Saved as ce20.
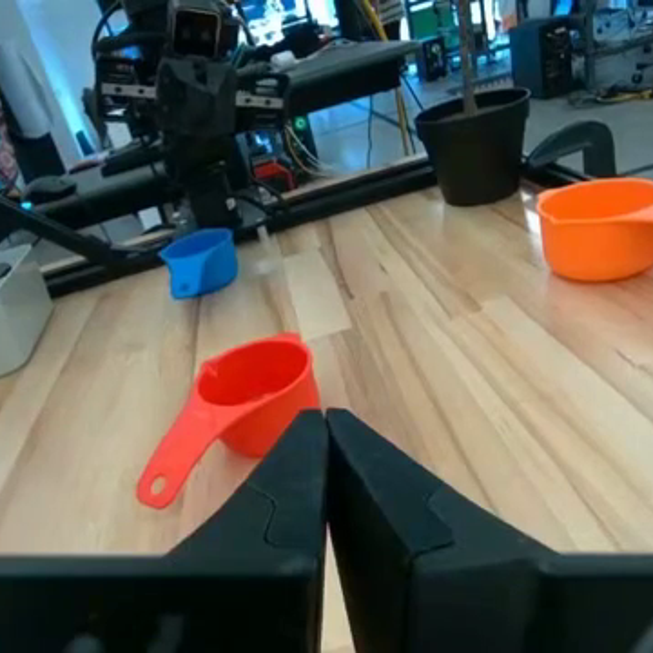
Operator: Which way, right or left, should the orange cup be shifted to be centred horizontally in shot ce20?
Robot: left
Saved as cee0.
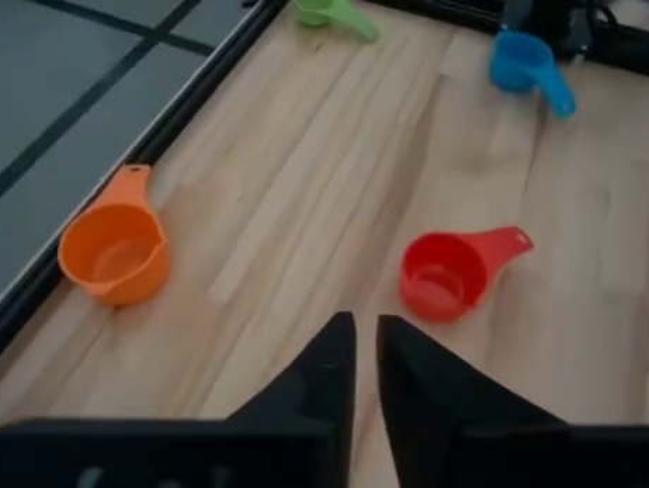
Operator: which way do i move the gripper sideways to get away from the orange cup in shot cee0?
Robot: right
